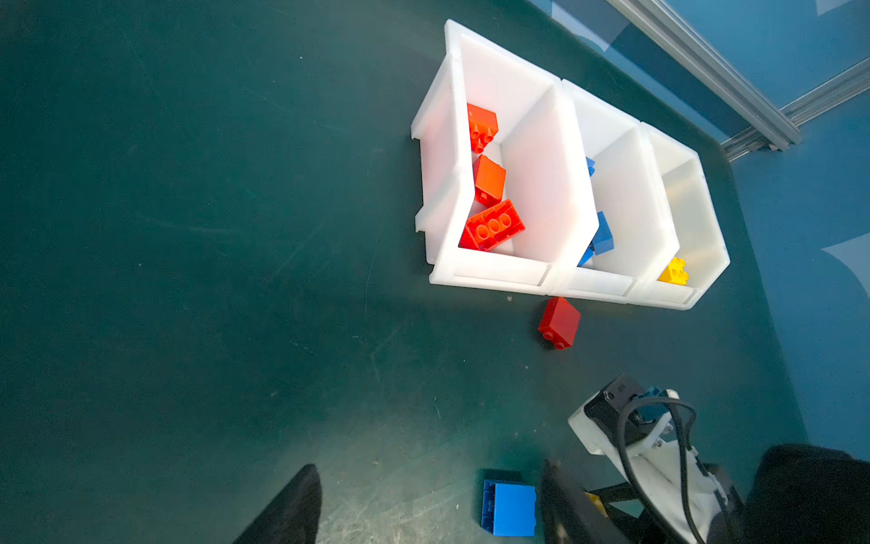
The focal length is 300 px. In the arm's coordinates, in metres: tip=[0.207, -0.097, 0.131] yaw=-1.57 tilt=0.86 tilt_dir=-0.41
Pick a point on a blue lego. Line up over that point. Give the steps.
Blue lego: at (509, 499)
Going straight down, the gripper lands at: (347, 429)
Error right in the picture ≈ 0.118 m
Error up in the picture ≈ -0.049 m
Picture right, in the arm's axes = (cos(yaw), sin(yaw)) = (cos(-1.57), sin(-1.57)) = (0.001, -1.000)
Picture up, in the arm's axes = (-sin(yaw), cos(yaw)) = (1.000, 0.001)
Move = error right · picture right + error up · picture up = 0.118 · (0.001, -1.000) + (-0.049) · (1.000, 0.001) = (-0.049, -0.118) m
Goal = tip + move = (0.207, -0.097) + (-0.049, -0.118) = (0.158, -0.215) m
Distance to move = √((-0.049)² + (-0.118)²) = 0.128 m
Lined up to begin with (within 0.02 m)? 0.128 ≥ 0.02, so no
